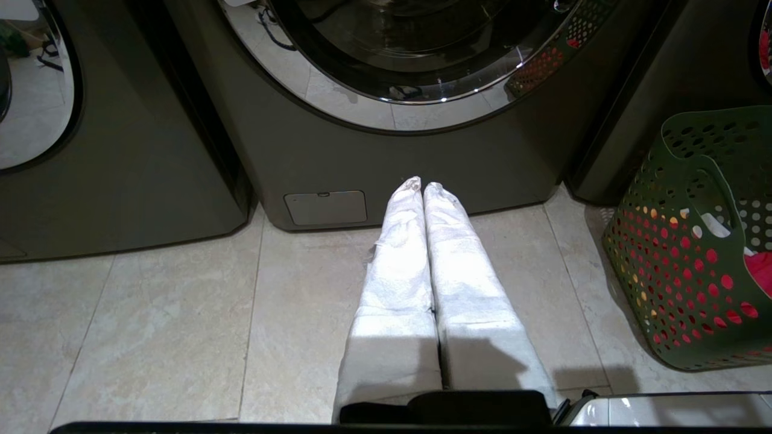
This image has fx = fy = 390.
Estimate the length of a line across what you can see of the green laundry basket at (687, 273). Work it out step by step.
True size ≈ 44.2 cm
Opposite edges: (687, 113), (687, 369)
Apparent size = 369 - 113 = 256 px
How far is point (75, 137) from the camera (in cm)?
61.1
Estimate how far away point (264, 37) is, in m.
0.50
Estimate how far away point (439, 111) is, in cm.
62.4
